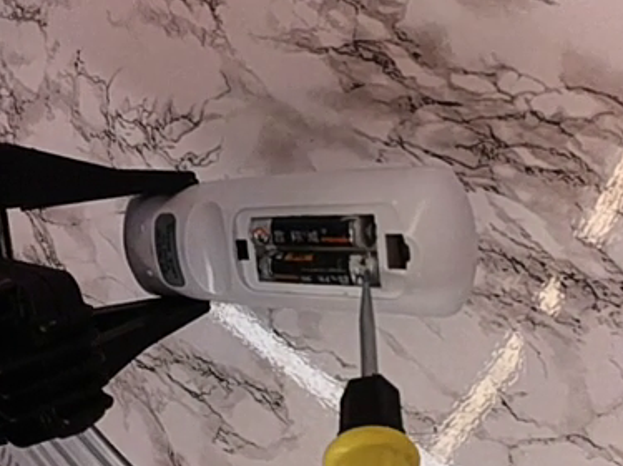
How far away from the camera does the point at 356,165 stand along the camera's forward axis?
0.303m

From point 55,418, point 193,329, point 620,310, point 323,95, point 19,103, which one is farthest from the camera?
point 19,103

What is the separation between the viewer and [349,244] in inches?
6.61

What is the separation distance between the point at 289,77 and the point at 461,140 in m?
0.107

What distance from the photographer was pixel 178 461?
0.349 m

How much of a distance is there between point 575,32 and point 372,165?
0.415 feet

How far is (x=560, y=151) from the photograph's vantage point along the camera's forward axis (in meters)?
0.256

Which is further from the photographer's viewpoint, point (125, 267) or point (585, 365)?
point (125, 267)

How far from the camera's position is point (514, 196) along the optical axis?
0.265 m

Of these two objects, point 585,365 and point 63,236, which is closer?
point 585,365

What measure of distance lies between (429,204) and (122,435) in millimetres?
311

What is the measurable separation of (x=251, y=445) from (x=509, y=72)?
25.4cm

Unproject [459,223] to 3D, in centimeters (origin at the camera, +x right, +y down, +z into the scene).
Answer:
(4.1, -0.3, 15.8)

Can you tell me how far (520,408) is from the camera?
25.8cm

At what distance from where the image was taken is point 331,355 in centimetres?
30.4

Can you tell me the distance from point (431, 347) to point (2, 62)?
0.446 m

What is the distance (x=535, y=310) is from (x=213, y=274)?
6.12 inches

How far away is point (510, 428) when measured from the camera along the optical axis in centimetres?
26.0

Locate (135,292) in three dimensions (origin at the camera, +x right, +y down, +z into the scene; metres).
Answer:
(-0.117, 0.039, 0.369)

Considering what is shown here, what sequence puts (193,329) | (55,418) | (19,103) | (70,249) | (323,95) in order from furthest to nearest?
(19,103), (70,249), (193,329), (323,95), (55,418)

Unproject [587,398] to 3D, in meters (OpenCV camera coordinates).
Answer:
(0.132, 0.079, 0.244)

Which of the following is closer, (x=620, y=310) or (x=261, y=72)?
(x=620, y=310)

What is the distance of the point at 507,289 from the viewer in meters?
0.265
